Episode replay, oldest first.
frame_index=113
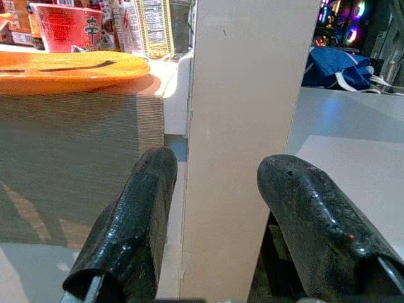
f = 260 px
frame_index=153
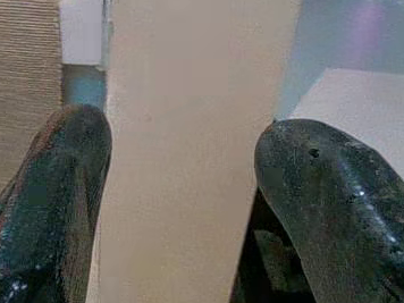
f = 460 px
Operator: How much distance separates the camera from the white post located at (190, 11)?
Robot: About 22.8 centimetres from the camera.
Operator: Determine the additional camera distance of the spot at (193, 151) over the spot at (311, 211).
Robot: Something like 18.9 centimetres.
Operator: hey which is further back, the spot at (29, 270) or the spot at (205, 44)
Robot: The spot at (205, 44) sits farther back.
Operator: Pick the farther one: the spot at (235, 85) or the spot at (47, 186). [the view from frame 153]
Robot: That would be the spot at (235, 85).
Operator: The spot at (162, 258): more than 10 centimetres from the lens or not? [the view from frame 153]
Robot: yep
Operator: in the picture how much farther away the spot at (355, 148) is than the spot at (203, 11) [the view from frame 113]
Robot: My estimate is 18.0 centimetres.
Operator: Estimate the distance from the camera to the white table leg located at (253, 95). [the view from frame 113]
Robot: Close to 22.7 centimetres.
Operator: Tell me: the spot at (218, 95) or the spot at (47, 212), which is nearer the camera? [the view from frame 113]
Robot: The spot at (218, 95).
